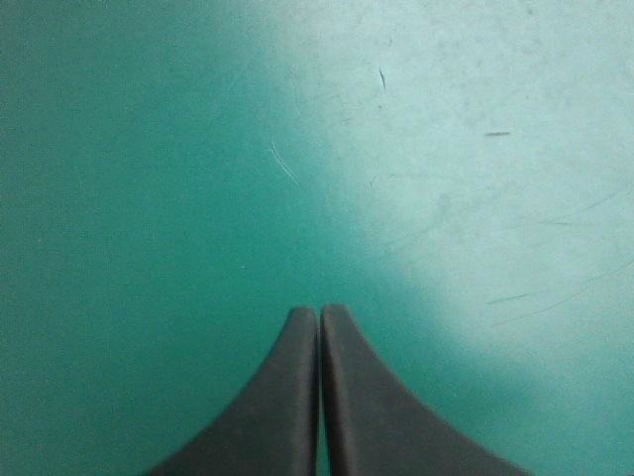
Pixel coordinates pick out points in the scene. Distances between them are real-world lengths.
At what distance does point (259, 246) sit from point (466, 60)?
0.112m

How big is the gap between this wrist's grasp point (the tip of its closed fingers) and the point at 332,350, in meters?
0.027

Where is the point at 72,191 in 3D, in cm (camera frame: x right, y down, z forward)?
(-10.7, -1.0, 22.0)

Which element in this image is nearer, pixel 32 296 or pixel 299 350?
pixel 299 350

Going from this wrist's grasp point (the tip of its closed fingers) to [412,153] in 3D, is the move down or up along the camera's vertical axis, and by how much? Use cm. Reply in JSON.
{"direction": "up", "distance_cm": 5.6}

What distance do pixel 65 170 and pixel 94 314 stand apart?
0.066 meters

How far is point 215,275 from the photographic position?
0.204 meters

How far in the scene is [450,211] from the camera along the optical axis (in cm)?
19.1

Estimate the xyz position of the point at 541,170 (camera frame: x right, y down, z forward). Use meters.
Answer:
(0.087, -0.016, 0.187)

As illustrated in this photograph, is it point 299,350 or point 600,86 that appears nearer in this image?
point 299,350

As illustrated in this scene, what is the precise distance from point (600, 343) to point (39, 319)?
22.4cm

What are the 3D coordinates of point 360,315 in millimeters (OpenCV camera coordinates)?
(18, 40, 191)

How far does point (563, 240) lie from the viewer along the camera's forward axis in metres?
0.182

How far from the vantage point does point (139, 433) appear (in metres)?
0.200

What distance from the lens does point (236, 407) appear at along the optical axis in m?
0.076

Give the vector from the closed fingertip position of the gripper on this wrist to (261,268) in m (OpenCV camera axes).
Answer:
(-0.023, -0.009, 0.081)

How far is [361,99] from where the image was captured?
0.203 meters

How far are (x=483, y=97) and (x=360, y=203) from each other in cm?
6.4

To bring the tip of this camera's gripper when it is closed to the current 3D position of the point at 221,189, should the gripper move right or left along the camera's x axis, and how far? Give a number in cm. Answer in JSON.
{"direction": "left", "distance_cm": 4.1}

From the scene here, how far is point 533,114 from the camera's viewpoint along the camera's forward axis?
0.191 metres

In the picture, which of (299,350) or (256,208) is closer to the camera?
(299,350)

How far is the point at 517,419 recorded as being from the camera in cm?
17.7

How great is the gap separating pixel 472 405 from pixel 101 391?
0.148 meters

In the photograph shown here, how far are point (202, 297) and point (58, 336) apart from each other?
0.066 meters

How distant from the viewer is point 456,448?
0.063 metres
